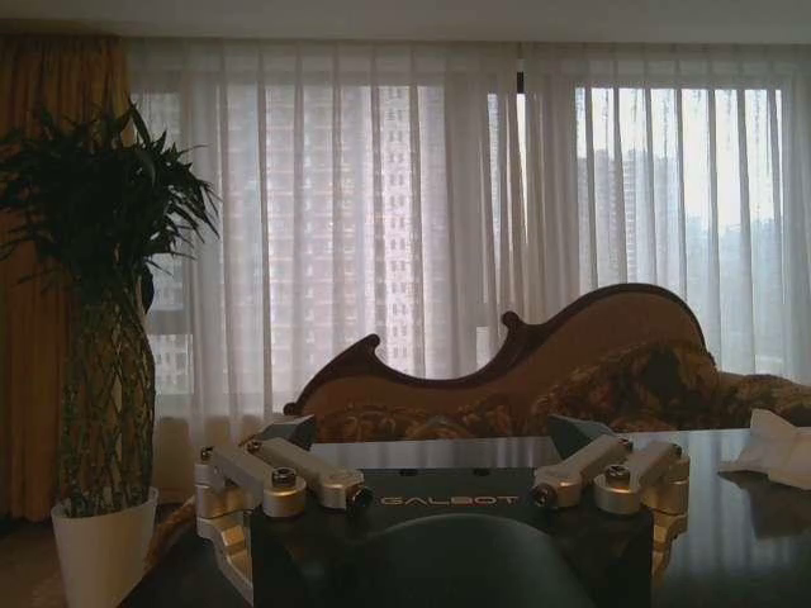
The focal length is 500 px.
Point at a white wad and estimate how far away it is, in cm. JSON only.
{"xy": [776, 446], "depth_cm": 54.3}
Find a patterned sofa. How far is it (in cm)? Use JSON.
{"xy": [594, 380], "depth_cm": 174.3}
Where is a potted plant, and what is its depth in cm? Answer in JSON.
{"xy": [108, 343], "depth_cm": 171.4}
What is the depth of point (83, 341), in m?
1.696
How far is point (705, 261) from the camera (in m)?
2.643
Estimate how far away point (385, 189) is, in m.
2.531
